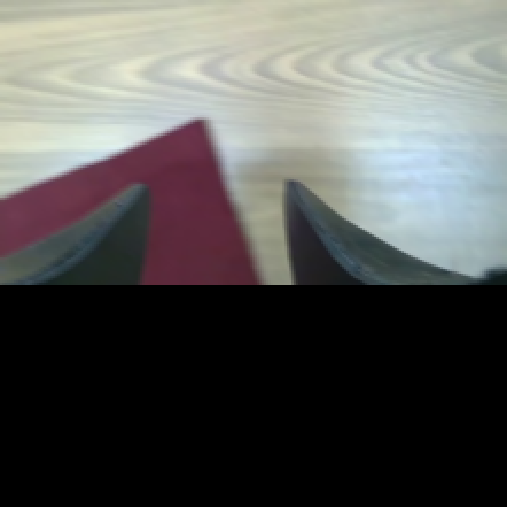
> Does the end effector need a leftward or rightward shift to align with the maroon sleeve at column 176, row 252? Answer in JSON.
{"estimate": "left"}
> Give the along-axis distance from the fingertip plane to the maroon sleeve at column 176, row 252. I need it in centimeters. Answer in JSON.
{"estimate_cm": 2}
